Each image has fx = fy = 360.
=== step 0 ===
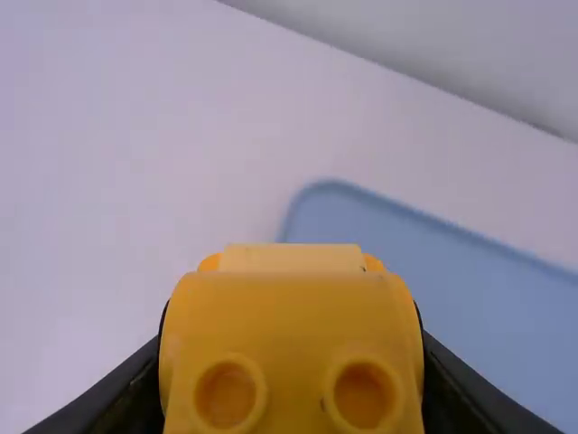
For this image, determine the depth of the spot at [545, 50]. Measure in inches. 11 inches
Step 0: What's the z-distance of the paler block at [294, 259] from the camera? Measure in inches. 4 inches
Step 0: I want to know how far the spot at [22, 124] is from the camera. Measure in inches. 9 inches
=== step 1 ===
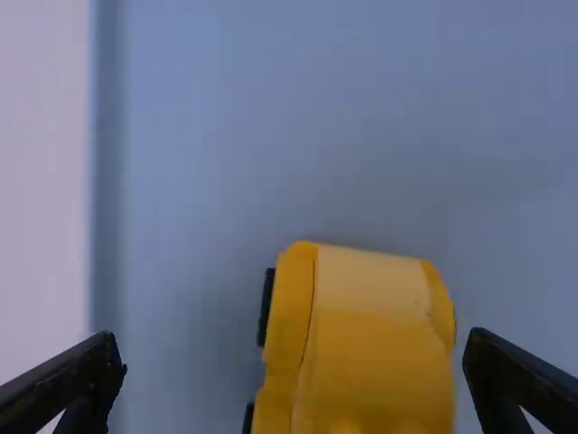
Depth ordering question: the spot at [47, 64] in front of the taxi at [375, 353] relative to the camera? no
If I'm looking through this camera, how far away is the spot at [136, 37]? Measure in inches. 5 inches
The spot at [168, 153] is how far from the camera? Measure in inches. 5 inches
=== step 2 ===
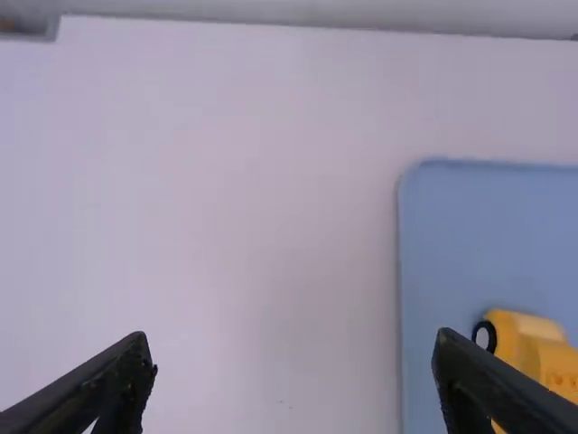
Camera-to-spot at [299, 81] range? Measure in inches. 13 inches
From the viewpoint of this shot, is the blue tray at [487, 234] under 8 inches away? no
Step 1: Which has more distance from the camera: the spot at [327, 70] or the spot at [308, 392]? the spot at [327, 70]
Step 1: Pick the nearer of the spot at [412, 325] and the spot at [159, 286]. the spot at [412, 325]
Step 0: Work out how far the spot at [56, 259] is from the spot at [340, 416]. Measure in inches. 8 inches
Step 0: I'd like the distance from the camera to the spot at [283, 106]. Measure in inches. 11 inches
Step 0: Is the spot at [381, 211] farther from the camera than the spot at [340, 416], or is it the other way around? the spot at [381, 211]
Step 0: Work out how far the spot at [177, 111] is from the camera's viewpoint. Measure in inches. 10 inches
